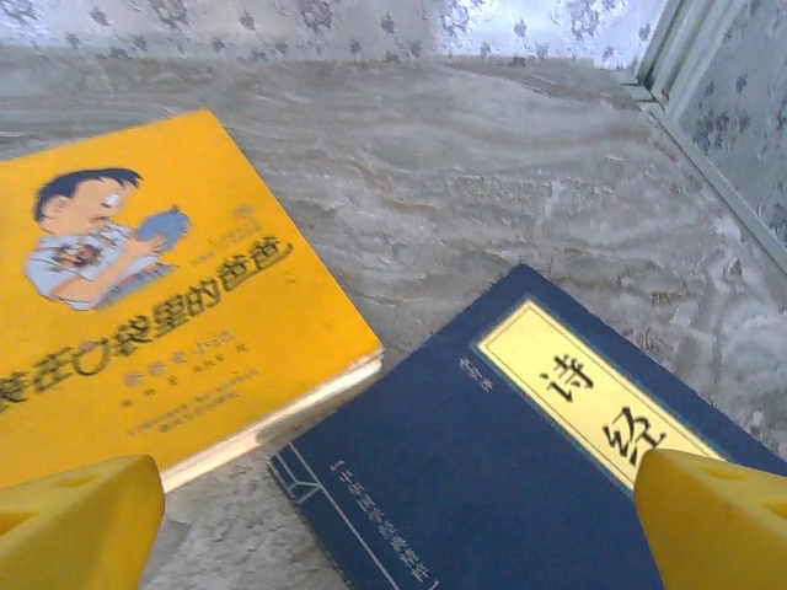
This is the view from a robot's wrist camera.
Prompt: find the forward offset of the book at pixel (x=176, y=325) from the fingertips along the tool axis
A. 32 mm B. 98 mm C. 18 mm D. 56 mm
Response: B

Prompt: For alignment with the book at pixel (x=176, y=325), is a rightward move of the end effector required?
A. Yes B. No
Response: B

